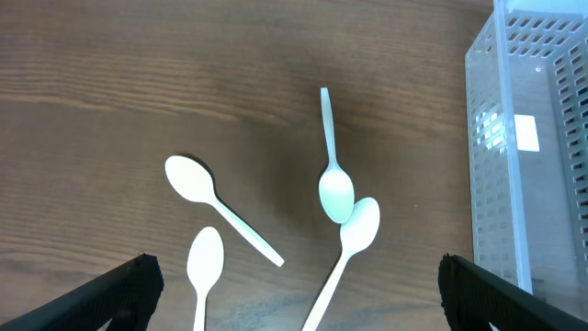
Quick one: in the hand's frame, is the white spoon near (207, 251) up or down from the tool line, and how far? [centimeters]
down: 14.5
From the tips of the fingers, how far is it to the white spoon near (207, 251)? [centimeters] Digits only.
24.2
